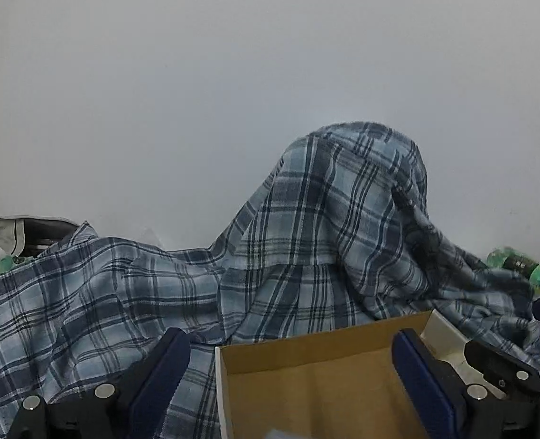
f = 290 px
> Checking: how far is the spot at pixel column 446, row 392 from my camera right now in mm? Roughly is fine.
About 62 millimetres.
> What's the difference between how far the spot at pixel column 62, row 156 is and how far the spot at pixel column 317, row 369 is from the camera in mm? Roughly is fine.
About 115 millimetres.
> From the camera, how far is the spot at pixel column 345, row 94 in mm? Roughly is fine.
About 382 millimetres.
> Distance between the spot at pixel column 62, row 156 and the spot at pixel column 208, row 316 please
(Unit: mm) Roughly is fine.
About 343 millimetres.
> Range to the spot at pixel column 208, row 316 in mm? Roughly is fine.
About 292 millimetres.
